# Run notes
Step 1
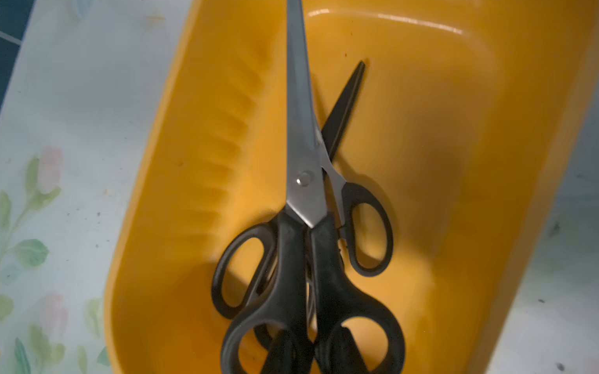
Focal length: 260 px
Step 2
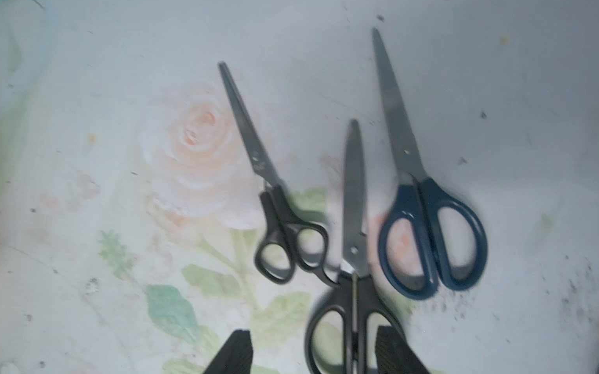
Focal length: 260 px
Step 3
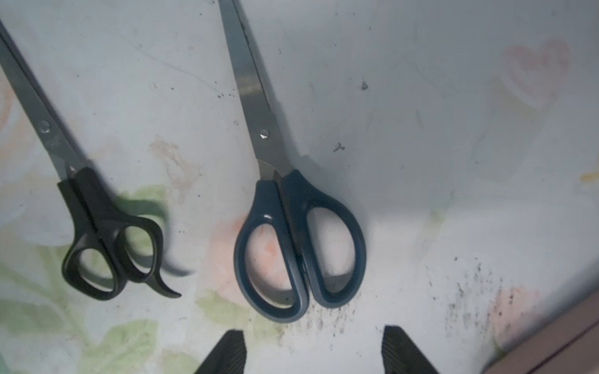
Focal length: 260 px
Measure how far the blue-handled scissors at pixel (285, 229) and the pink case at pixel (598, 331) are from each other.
17.7 cm
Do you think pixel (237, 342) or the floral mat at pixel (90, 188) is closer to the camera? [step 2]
Pixel (237, 342)
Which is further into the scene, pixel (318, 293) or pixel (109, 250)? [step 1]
Pixel (109, 250)
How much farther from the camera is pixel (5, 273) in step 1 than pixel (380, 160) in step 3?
13.9 cm
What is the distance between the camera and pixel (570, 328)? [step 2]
16.7 cm
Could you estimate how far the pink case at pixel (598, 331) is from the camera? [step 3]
13.9 cm
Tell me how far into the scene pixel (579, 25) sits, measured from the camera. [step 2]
16.8 cm
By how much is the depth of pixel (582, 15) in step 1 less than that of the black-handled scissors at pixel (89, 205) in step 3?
4.6 cm
